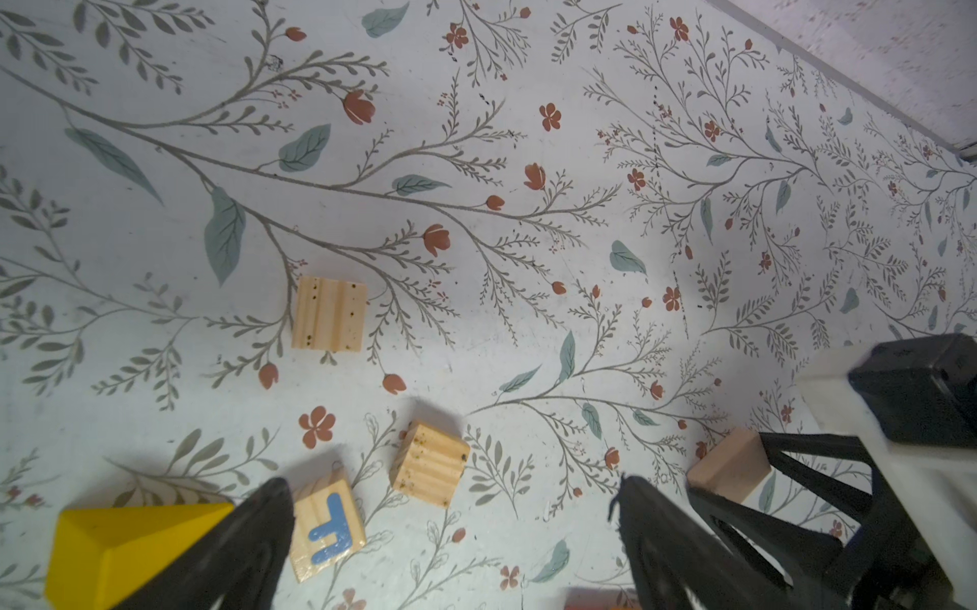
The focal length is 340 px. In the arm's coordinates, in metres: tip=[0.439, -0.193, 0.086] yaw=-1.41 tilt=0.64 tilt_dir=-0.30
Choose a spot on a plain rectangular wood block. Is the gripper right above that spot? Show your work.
Plain rectangular wood block: at (730, 471)
Spot straight below the gripper: (407, 429)
Error right in the picture ≈ 0.214 m
Error up in the picture ≈ -0.042 m
Picture right, in the arm's axes = (cos(yaw), sin(yaw)) = (cos(-1.41), sin(-1.41)) = (0.160, -0.987)
Picture up, in the arm's axes = (-sin(yaw), cos(yaw)) = (0.987, 0.160)
Move = error right × picture right + error up × picture up = 0.214 × (0.160, -0.987) + (-0.042) × (0.987, 0.160) = (-0.007, -0.218) m
New position = tip + move = (0.439, -0.193) + (-0.007, -0.218) = (0.432, -0.411) m
Length of the move = √((-0.007)² + (-0.218)²) = 0.218 m
Lined up (within 0.02 m)? 0.218 ≥ 0.02, so no
